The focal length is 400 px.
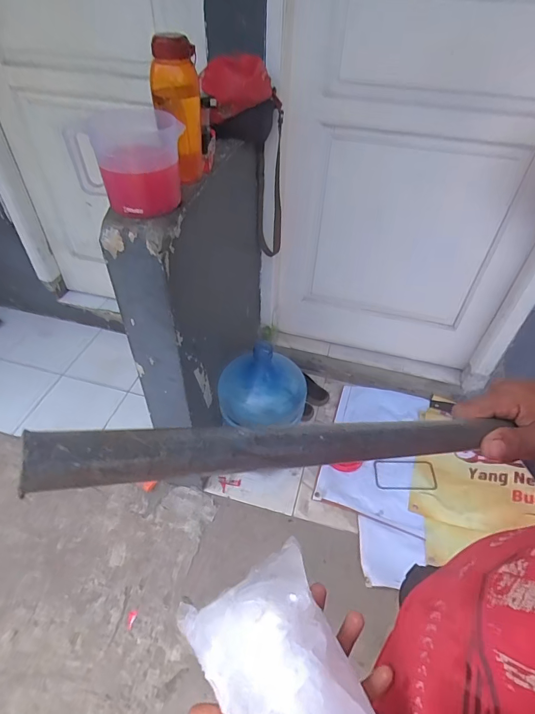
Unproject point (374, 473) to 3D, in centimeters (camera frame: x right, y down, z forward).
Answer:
(37.6, 40.9, 139.2)

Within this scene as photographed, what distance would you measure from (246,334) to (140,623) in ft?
3.379

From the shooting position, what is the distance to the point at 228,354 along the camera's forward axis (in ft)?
5.314

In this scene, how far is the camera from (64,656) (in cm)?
113.3

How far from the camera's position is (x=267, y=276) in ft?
4.970

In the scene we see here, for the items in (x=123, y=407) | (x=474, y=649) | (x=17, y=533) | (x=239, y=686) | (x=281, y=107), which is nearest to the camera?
(x=474, y=649)

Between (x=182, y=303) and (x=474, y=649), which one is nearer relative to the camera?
(x=474, y=649)

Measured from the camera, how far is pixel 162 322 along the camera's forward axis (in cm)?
83.3

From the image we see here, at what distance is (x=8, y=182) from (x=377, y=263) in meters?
1.444

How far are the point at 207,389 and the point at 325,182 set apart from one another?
78.9 cm

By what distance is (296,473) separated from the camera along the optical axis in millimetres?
1419

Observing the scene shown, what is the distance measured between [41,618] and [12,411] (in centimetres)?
80.7

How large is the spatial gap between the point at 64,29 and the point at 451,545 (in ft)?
6.425

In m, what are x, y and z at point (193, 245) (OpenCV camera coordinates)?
(-0.246, -0.373, 1.323)

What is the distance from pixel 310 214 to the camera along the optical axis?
1.419 m

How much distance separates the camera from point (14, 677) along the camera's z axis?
44.14 inches

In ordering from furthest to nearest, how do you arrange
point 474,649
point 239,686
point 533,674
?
point 239,686 → point 474,649 → point 533,674

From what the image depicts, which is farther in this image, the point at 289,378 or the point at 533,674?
the point at 289,378

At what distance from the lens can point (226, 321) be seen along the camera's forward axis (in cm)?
155.7

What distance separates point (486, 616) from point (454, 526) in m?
1.118

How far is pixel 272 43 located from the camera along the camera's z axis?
3.471 ft

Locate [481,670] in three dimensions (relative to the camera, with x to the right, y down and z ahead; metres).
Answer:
(0.145, 0.213, 0.270)

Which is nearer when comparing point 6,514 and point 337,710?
point 337,710
